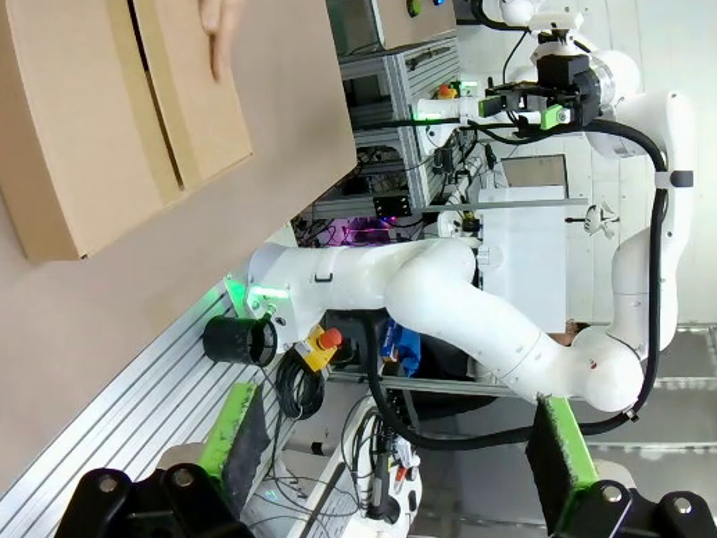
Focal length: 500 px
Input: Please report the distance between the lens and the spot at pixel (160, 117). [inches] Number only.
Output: 16.6
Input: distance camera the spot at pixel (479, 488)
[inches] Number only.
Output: 110.9
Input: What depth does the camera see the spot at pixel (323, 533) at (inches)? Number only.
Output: 36.7
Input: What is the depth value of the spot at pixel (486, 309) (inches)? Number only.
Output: 28.6
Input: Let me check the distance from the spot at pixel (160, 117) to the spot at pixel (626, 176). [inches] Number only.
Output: 120.5
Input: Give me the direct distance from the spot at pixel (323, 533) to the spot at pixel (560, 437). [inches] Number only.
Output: 38.1
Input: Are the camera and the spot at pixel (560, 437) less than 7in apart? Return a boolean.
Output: True
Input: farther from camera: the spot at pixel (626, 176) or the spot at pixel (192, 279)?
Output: spot at pixel (626, 176)
